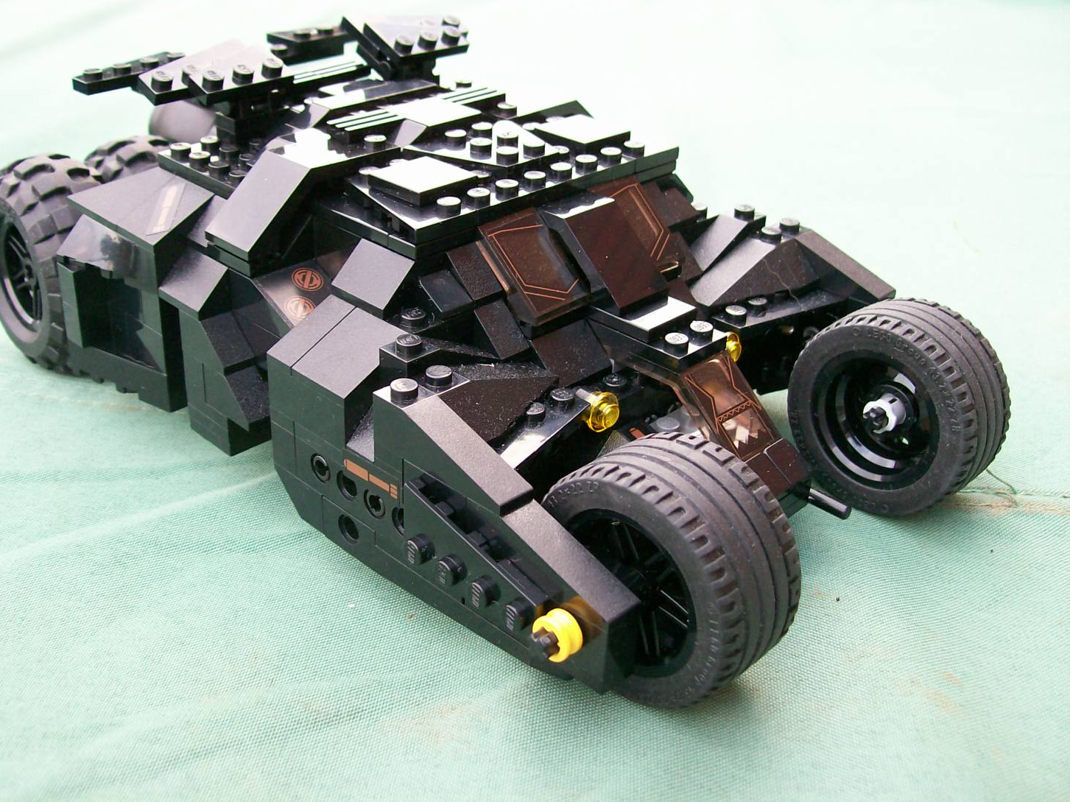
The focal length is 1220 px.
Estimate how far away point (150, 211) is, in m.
0.268
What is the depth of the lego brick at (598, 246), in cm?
25.4
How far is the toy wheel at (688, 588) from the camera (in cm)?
21.1
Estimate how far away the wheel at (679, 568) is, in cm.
21.1
